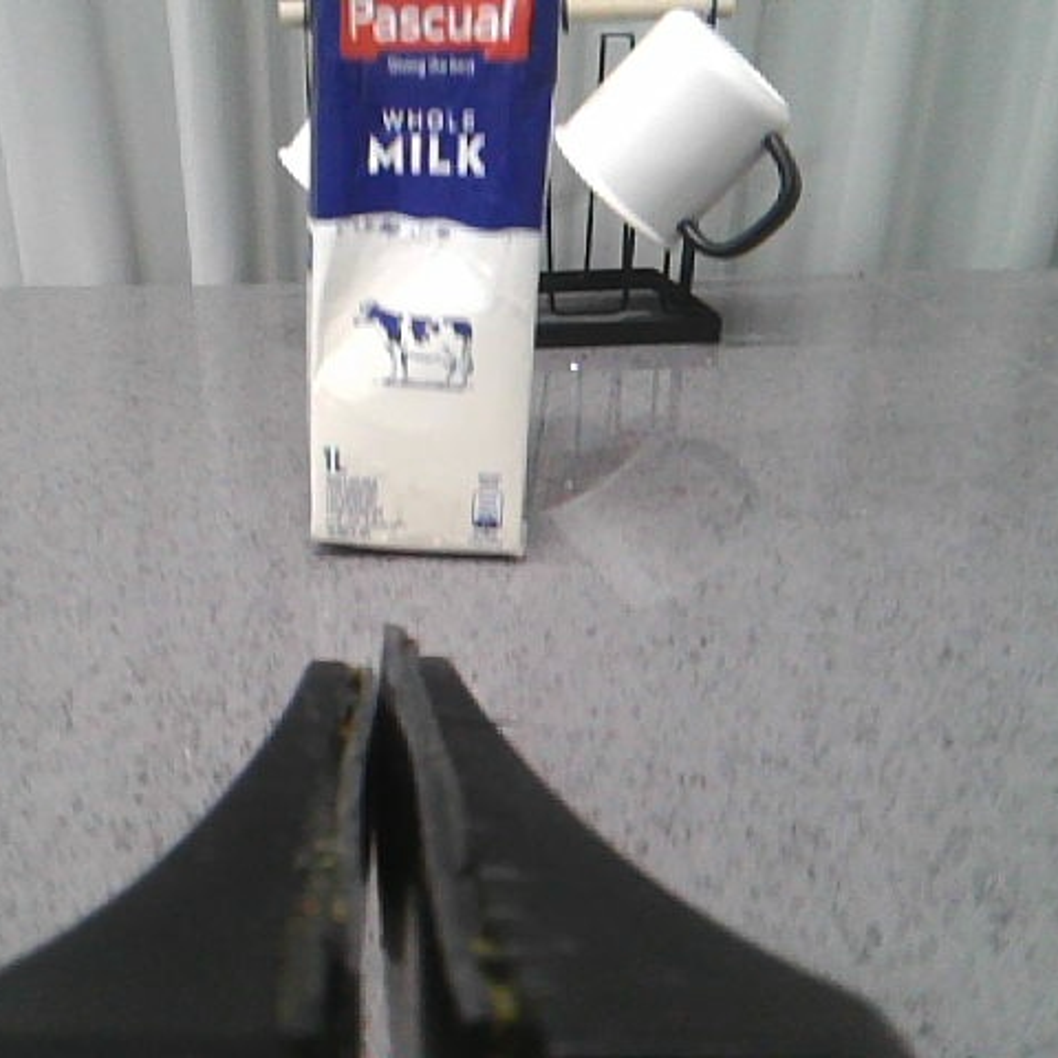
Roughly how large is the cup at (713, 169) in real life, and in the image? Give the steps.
Physical size ≈ 11.3 cm
Endpoints: (615, 71), (774, 230)
Size in the image = √((774 - 615)² + (230 - 71)²) = 225 px
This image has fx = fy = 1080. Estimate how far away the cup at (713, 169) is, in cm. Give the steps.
Depth = focal length × physical size / size in the image = 1080 × 11.3 / 225 = 54.2 cm
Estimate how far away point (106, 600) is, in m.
0.354
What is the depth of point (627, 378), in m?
0.555
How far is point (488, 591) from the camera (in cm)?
35.4
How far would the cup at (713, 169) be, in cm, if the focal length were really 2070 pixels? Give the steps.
Depth = focal length × physical size / size in the image = 2070 × 11.3 / 225 = 104.0 cm
